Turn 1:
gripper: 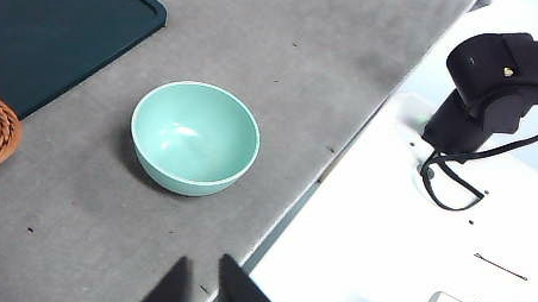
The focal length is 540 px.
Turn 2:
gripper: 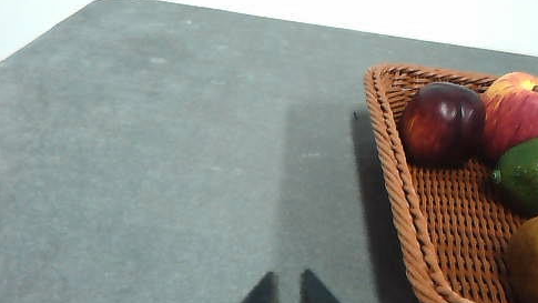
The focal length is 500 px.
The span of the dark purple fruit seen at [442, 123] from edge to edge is 5.9 centimeters.
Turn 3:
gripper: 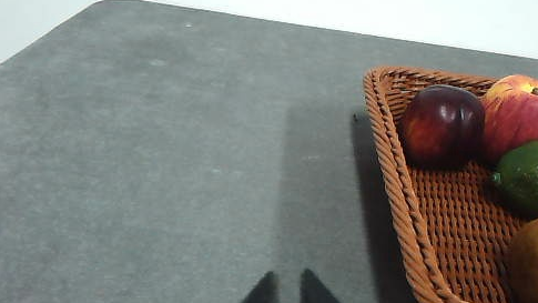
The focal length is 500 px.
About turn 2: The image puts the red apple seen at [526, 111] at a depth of 36.8 centimeters.
